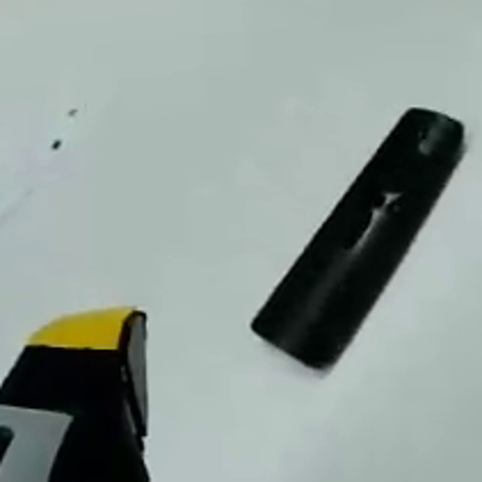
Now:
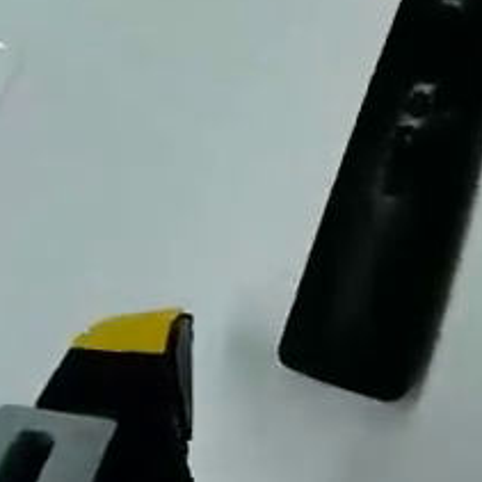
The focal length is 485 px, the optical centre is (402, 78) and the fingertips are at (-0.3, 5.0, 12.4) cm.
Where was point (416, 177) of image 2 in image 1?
[369, 244]
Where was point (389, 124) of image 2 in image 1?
[361, 211]
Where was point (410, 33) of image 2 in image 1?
[388, 159]
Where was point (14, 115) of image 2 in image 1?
[99, 146]
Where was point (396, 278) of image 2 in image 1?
[340, 299]
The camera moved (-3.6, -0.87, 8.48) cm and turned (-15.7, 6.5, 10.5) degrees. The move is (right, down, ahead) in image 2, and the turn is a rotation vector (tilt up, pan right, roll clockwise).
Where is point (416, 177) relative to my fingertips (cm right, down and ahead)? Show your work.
Match in image 1: (369, 244)
Lens distortion: small
With the camera's turn undone = (369, 244) rotated by (15.7, -6.5, -10.5) degrees = (334, 115)
Shift in x = 334 − 416 = -82 px
Pixels from centre = 334 − 402 = -68 px
Depth = (focal length × move right − pixels from centre × move ahead) ÷ shift = (485 × (-3.6) − (-68) × 8.48) ÷ (-82) = (-1746 − (-576.64)) ÷ (-82) = -1169.36 ÷ (-82) = 14.3 cm
Right of the camera = (x − centre x) × depth ÷ focal length = (416 − 402) × 14.3 ÷ 485 = 0.4 cm
Down from the camera = (y − centre y) × depth ÷ focal length = (177 − 78) × 14.3 ÷ 485 = 2.9 cm
Offset = (right, down, depth) − fingertips = (0.4, 2.9, 14.3) − (-0.3, 5.0, 12.4) = (0.7, -2.1, 1.9) cm
Between the fingers? no
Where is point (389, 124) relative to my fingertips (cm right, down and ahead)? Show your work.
Match in image 1: (361, 211)
Lens distortion: small
With the camera's turn undone = (361, 211) rotated by (15.7, -6.5, -10.5) degrees = (320, 86)
Shift in x = 320 − 389 = -69 px
Pixels from centre = 320 − 402 = -82 px
Depth = (focal length × move right − pixels from centre × move ahead) ÷ shift = (485 × (-3.6) − (-82) × 8.48) ÷ (-69) = (-1746 − (-695.36)) ÷ (-69) = -1050.64 ÷ (-69) = 15.2 cm
Right of the camera = (x − centre x) × depth ÷ focal length = (389 − 402) × 15.2 ÷ 485 = -0.4 cm
Down from the camera = (y − centre y) × depth ÷ focal length = (124 − 78) × 15.2 ÷ 485 = 1.4 cm
Offset = (right, down, depth) − fingertips = (-0.4, 1.4, 15.2) − (-0.3, 5.0, 12.4) = (-0.1, -3.6, 2.8) cm
Between the fingers? no
